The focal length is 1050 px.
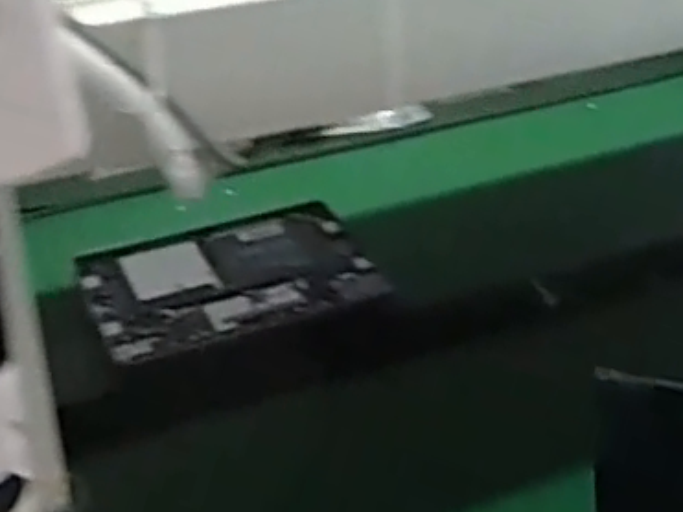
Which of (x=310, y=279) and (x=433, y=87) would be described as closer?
(x=433, y=87)

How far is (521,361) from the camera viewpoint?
0.88m

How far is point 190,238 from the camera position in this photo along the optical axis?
100.7 centimetres

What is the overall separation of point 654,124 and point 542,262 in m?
0.40

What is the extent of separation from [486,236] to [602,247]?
11.0 cm

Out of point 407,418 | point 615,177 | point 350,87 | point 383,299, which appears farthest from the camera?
point 615,177

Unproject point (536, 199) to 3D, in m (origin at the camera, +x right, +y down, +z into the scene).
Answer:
(0.198, -0.057, 1.071)

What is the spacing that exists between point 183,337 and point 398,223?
0.26 metres

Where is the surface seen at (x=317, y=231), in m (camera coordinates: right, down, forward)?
(-0.023, -0.024, 1.021)

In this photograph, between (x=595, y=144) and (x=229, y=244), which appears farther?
(x=595, y=144)

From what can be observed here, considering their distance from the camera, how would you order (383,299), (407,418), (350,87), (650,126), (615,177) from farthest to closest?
(650,126) > (615,177) > (383,299) > (407,418) > (350,87)

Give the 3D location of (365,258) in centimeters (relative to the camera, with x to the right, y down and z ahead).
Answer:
(2.2, 0.2, 98.1)

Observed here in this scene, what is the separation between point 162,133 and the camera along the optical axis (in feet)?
1.10

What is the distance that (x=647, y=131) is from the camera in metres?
1.30

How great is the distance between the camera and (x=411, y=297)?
0.94 meters

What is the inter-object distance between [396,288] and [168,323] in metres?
0.21

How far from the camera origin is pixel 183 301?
0.92 metres

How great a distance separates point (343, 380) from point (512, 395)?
0.14 m

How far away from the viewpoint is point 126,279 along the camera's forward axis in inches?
37.06

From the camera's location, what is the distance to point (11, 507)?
12.68 inches

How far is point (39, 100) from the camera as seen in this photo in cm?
24.1

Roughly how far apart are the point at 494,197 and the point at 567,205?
0.241ft

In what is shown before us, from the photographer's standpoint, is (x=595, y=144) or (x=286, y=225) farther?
(x=595, y=144)
